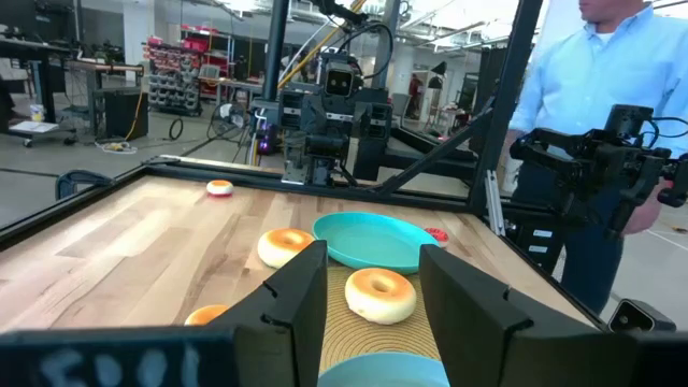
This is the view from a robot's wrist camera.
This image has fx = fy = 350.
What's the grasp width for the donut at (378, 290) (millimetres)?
around 69 mm
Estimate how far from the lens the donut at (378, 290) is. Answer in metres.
around 0.362 m
